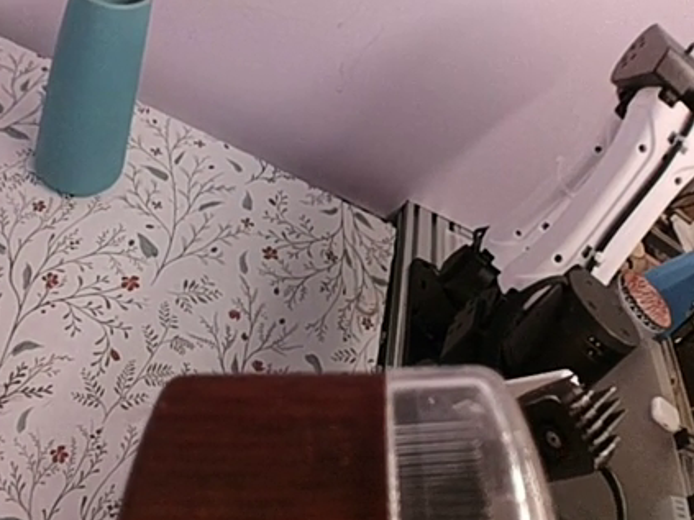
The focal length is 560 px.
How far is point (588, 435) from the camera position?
183 mm

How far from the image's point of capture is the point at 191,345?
1.593 ft

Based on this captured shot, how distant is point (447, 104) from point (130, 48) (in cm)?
40.3

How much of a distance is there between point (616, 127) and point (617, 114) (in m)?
0.013

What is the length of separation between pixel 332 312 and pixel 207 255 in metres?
0.144

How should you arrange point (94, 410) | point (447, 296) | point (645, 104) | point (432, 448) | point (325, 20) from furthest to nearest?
point (325, 20), point (447, 296), point (94, 410), point (645, 104), point (432, 448)

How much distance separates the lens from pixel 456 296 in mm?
552

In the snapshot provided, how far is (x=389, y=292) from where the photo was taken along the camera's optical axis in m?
0.656

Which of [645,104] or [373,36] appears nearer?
[645,104]

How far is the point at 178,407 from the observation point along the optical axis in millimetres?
78

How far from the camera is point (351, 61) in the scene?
2.167 ft

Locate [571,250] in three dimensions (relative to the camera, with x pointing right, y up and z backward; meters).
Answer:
(0.145, 0.006, -0.342)

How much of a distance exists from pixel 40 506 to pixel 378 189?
59.0 centimetres

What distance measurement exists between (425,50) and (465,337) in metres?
0.417

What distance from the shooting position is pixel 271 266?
0.594m

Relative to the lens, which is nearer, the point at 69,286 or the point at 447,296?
the point at 69,286

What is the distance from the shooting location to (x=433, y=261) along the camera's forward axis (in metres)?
0.726

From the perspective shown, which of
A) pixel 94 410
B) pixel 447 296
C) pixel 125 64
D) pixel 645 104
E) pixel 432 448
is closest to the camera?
pixel 432 448

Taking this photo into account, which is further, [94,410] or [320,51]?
[320,51]

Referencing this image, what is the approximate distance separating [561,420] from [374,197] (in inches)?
24.48

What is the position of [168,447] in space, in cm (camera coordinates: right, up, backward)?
(-2.5, -2.6, -7.2)

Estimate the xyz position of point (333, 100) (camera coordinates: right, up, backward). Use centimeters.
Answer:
(-1.7, 20.4, -69.9)

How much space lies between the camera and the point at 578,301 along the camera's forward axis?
0.272m
